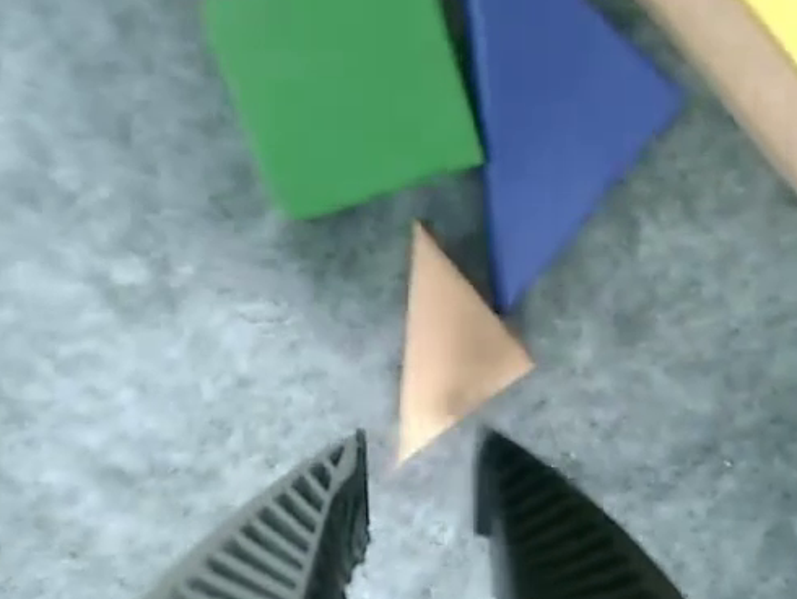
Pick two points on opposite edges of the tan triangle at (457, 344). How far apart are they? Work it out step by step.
Real size ≈ 2.4 cm
Edge pixels: (405, 341), (525, 350)
Apparent size = √((525 - 405)² + (350 - 341)²) = 120 px
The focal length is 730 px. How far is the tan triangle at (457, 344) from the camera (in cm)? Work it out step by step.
Depth = focal length × real size / apparent size = 730 × 2.4 / 120 = 14.6 cm
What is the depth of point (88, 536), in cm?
16.7
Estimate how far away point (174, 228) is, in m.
0.14
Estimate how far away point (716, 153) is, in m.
0.13
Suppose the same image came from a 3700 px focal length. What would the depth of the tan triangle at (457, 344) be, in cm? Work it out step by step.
Depth = focal length × real size / apparent size = 3700 × 2.4 / 120 = 74.0 cm
